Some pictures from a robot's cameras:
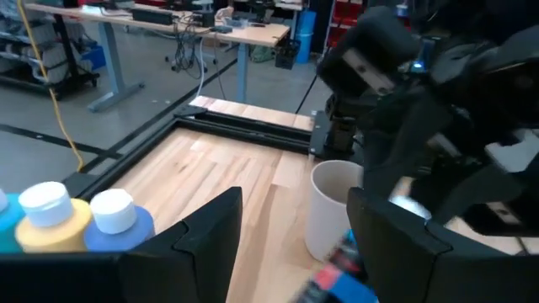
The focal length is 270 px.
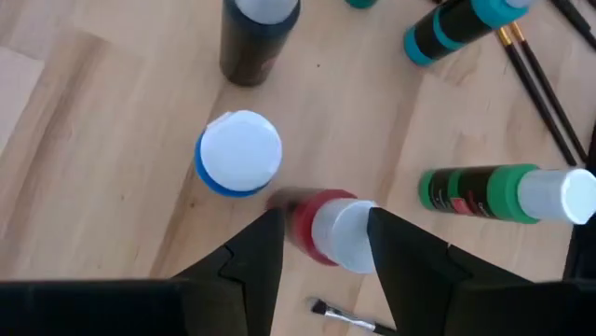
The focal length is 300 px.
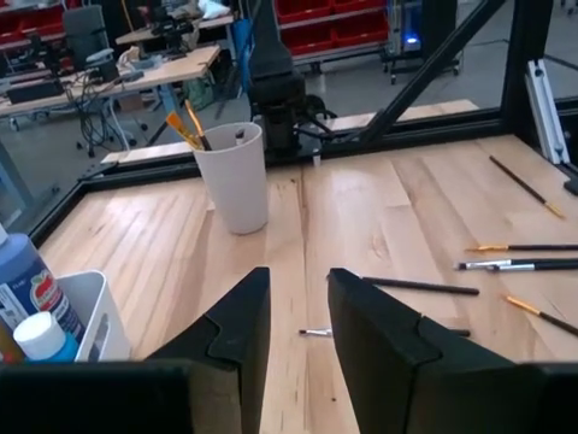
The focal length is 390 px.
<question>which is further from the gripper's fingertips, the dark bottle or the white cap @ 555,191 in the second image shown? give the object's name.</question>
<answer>the white cap</answer>
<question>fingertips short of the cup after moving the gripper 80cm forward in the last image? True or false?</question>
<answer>false</answer>
